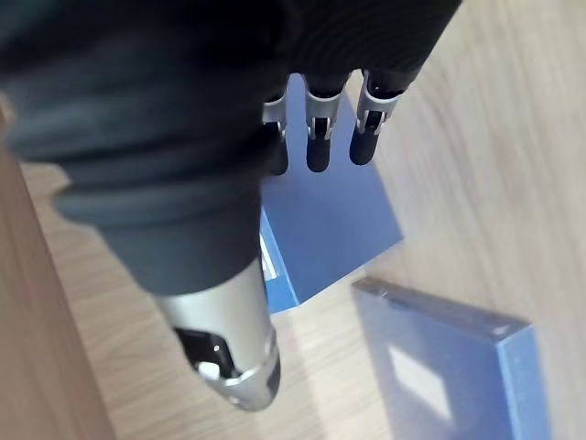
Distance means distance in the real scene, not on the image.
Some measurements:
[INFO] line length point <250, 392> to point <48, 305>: 0.347 m
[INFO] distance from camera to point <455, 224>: 0.223 m
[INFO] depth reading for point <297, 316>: 0.401 m
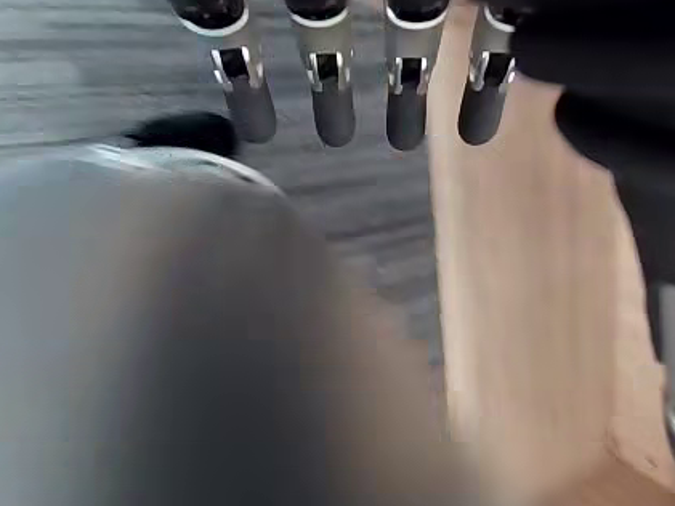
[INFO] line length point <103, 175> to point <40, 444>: 0.065 m
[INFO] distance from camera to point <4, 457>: 0.110 m
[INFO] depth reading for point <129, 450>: 0.110 m
